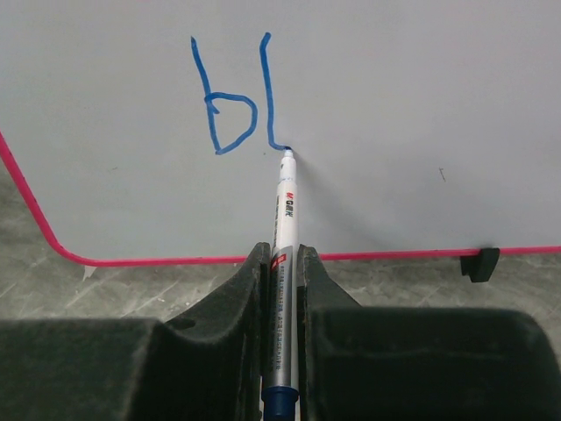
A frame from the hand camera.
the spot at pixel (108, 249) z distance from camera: 244 millimeters
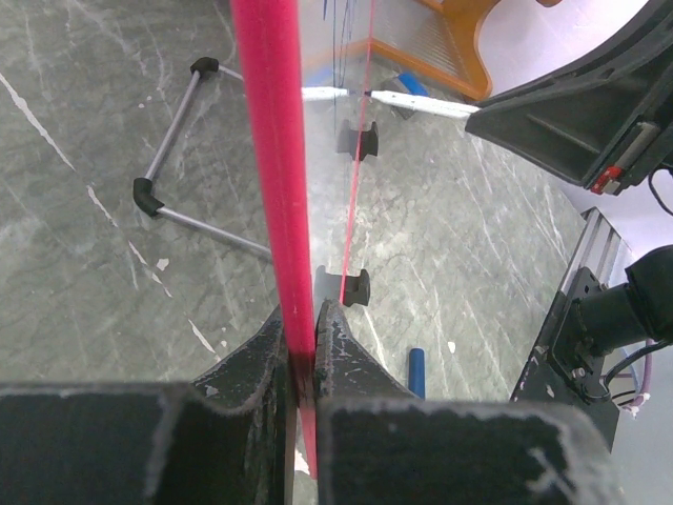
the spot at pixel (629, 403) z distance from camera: 496 millimeters
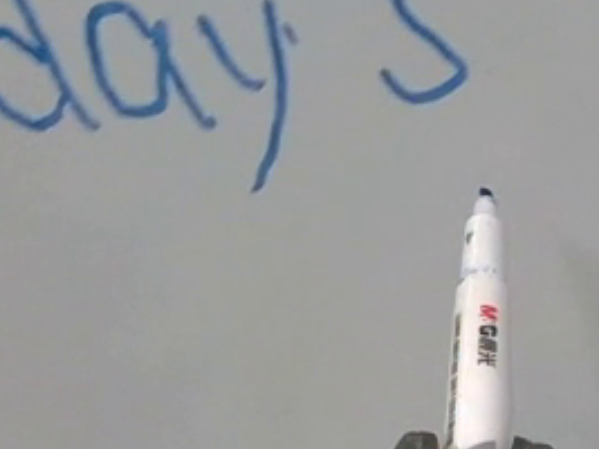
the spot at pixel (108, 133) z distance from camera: 259 millimeters
